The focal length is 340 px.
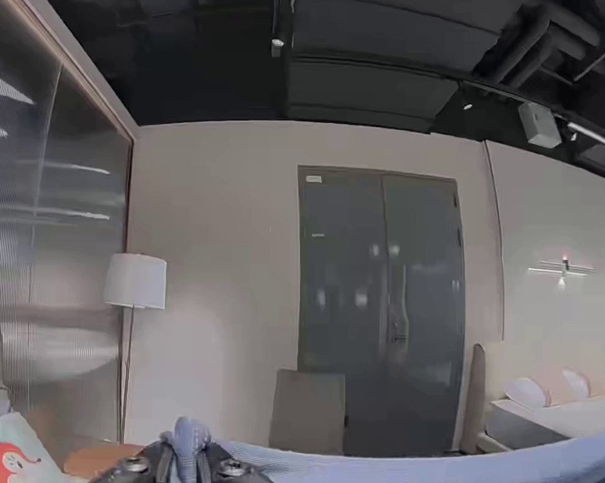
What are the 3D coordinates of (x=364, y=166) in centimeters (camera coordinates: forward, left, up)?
(291.2, -53.8, 63.1)

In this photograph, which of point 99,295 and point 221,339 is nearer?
point 99,295

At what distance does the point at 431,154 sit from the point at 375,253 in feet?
3.65

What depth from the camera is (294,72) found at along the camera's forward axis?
7.714ft

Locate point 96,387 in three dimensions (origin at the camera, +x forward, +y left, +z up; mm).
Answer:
(1801, 1300, -943)

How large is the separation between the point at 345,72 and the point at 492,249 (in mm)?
1933

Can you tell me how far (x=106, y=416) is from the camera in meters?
1.87

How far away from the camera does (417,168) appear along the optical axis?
2.99 metres

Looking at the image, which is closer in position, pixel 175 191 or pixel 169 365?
pixel 169 365

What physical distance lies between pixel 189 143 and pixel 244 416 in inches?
88.39

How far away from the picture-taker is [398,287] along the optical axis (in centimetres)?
274.0

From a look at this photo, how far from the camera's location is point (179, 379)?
2.28 m

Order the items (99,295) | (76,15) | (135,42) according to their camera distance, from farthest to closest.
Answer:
(135,42) > (76,15) > (99,295)

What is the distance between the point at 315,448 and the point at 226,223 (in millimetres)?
1745

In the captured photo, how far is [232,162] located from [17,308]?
199.4 centimetres

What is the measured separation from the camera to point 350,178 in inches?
112.94

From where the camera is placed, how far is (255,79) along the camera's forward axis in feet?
9.71

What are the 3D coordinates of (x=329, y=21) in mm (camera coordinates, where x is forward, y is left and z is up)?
(1864, -252, 1314)

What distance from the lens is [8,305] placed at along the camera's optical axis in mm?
1038

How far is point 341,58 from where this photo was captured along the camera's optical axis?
220.6cm

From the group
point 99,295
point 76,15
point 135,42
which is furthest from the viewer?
point 135,42

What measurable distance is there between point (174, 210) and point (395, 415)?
242.4cm

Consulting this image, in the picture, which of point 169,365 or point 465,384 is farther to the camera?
point 465,384
